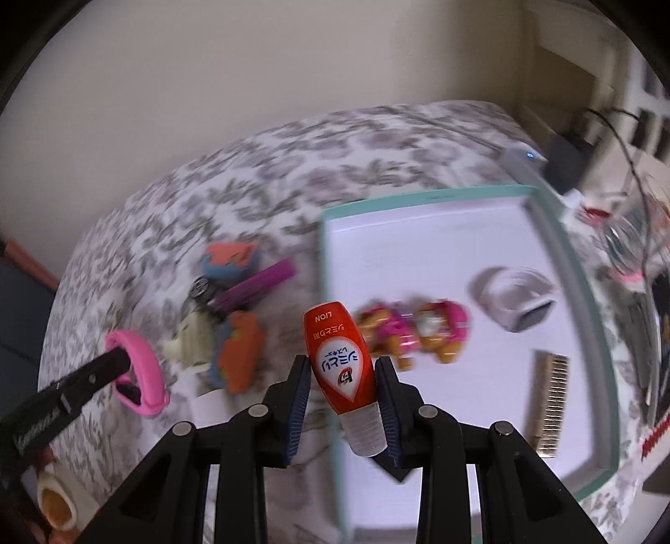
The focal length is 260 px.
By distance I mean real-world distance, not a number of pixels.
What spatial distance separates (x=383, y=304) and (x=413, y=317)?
4.2cm

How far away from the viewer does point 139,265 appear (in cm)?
32.8

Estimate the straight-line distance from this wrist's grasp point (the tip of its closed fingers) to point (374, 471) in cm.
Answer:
10.0

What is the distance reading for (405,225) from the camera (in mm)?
242

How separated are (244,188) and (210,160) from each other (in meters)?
0.187

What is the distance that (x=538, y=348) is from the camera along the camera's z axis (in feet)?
0.536

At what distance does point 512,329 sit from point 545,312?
3.2cm

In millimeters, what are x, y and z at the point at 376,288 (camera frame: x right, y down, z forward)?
(32, -6, 220)

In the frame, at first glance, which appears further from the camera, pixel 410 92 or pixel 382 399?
pixel 410 92

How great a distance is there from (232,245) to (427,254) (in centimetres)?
20.0

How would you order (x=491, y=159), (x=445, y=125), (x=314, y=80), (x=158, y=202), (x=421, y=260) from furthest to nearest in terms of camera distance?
1. (x=158, y=202)
2. (x=314, y=80)
3. (x=445, y=125)
4. (x=491, y=159)
5. (x=421, y=260)

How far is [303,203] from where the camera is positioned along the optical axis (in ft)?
0.947

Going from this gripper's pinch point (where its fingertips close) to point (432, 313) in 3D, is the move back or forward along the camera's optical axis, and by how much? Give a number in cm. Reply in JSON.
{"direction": "forward", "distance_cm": 3.9}

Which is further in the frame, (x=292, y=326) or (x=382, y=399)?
(x=292, y=326)

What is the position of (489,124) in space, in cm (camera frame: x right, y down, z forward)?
(24.6, -27.9, 30.1)

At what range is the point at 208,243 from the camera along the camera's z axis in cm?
30.0

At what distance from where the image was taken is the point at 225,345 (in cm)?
20.6

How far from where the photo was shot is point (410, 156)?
0.291 m

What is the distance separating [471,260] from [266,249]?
209 mm

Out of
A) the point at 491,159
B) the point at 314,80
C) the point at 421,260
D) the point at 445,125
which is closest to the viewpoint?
the point at 421,260

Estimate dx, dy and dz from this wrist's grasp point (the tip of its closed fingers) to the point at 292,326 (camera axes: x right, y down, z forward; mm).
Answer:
(-43, -8, 96)

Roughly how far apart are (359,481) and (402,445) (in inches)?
4.96

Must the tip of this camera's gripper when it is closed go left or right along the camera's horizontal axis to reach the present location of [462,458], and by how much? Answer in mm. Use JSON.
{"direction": "right", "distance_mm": 33}

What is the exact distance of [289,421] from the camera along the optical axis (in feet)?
0.251

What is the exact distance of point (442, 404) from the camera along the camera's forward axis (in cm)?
16.7

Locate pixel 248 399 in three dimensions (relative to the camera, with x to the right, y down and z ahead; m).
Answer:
(-0.079, 0.091, 0.203)

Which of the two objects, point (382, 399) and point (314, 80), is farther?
point (314, 80)
